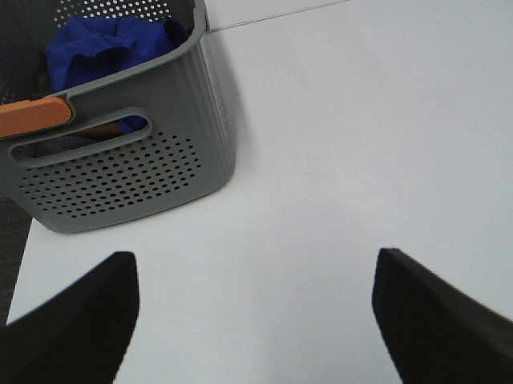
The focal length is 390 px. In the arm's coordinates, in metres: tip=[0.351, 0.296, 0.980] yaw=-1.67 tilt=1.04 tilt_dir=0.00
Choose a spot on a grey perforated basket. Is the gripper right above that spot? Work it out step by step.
Grey perforated basket: pixel (120, 176)
Going straight down, the gripper lands: below the picture
Offset right in the picture ≈ -0.156 m
Offset up in the picture ≈ 0.188 m
Picture right, in the arm's axes = (cos(yaw), sin(yaw)) = (cos(-1.67), sin(-1.67)) = (-0.099, -0.995)
Picture up, in the arm's axes = (-sin(yaw), cos(yaw)) = (0.995, -0.099)
Move = offset right · picture right + offset up · picture up = -0.156 · (-0.099, -0.995) + 0.188 · (0.995, -0.099) = (0.203, 0.137) m
Goal = tip + move = (0.351, 0.296) + (0.203, 0.137) = (0.554, 0.433) m
Distance to move = √(0.203² + 0.137²) = 0.245 m
Lined up (within 0.02 m)? 0.245 ≥ 0.02, so no
